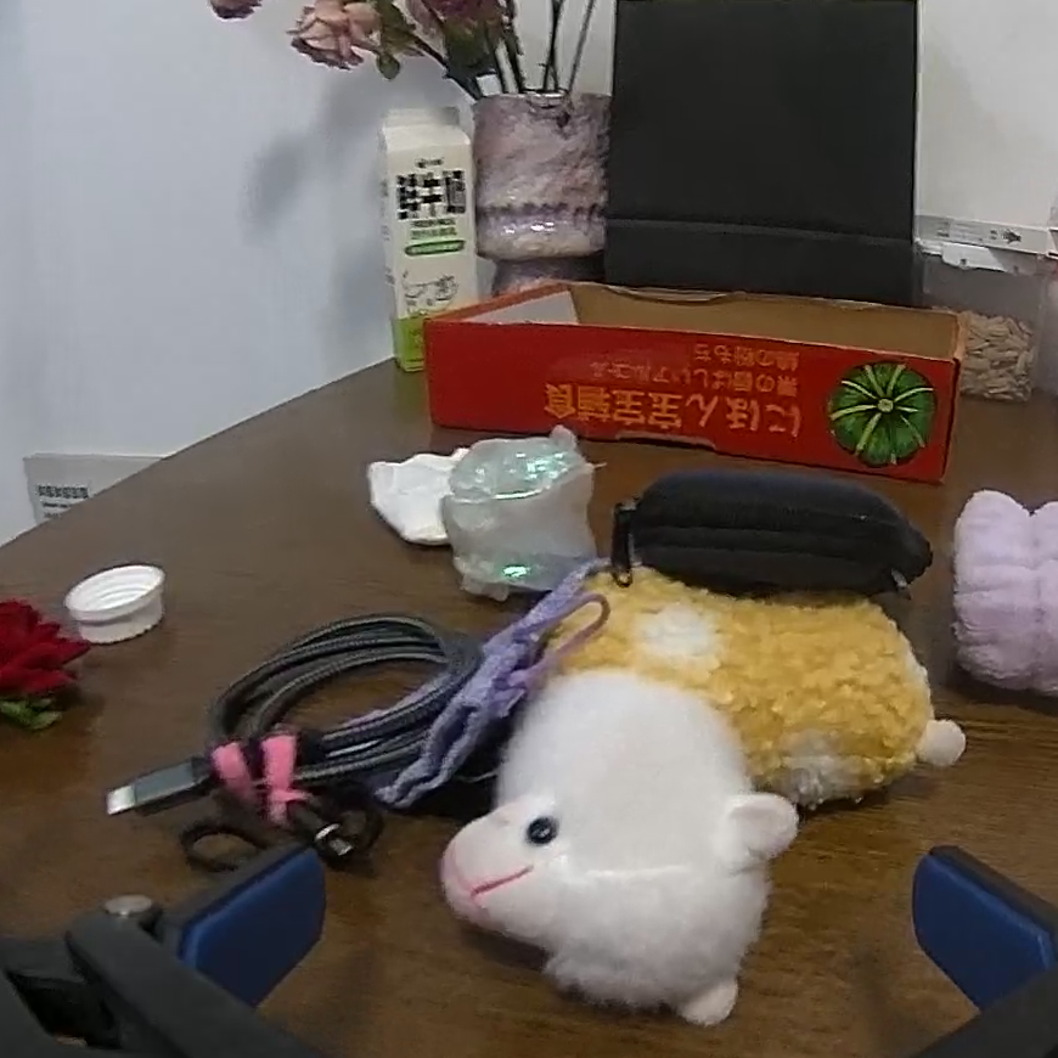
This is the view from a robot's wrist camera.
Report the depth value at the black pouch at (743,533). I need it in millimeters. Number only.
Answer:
219
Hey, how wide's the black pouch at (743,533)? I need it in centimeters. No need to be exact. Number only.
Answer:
3
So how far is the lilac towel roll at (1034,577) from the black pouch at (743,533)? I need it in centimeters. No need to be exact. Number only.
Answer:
11
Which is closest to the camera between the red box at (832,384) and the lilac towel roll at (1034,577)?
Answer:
lilac towel roll
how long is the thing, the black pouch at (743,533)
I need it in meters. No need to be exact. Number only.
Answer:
0.08
